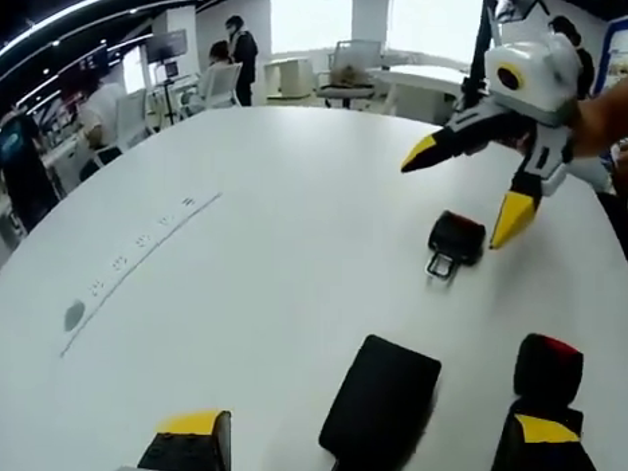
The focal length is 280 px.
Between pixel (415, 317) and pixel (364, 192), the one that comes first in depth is pixel (415, 317).
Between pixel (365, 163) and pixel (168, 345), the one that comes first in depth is pixel (168, 345).
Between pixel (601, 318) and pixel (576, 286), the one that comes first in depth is pixel (601, 318).
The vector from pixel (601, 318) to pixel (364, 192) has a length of 316mm.
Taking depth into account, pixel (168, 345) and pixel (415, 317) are 202mm apart.
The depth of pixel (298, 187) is 372mm.
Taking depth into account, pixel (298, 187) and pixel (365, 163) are 117mm apart.
